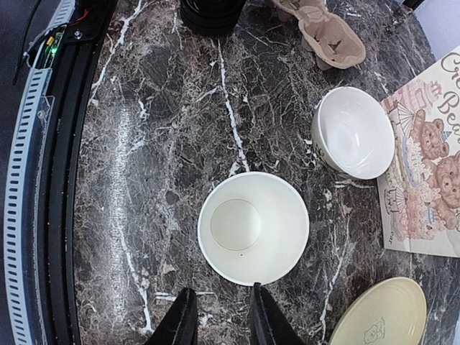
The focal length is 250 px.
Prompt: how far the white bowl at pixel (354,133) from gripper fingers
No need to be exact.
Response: Something like 30 cm.

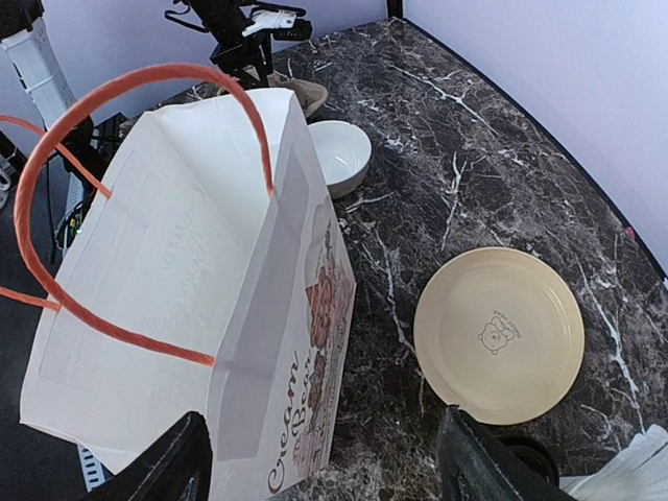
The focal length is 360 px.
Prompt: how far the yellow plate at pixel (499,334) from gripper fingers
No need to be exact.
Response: Something like 33 cm.

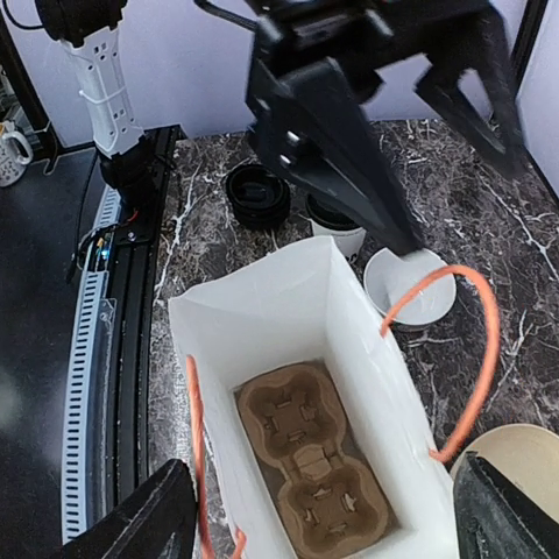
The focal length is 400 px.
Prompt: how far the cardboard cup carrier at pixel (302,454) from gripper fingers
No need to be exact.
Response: Something like 34 cm.

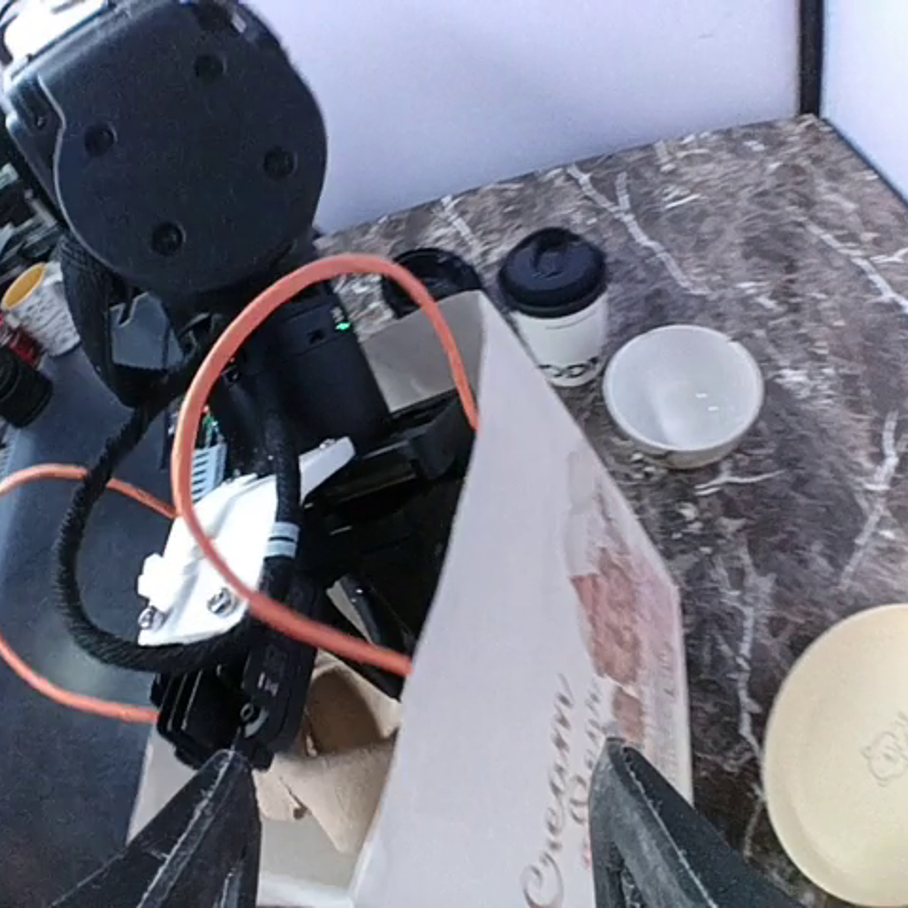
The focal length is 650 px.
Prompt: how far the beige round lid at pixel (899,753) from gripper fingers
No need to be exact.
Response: Something like 41 cm.

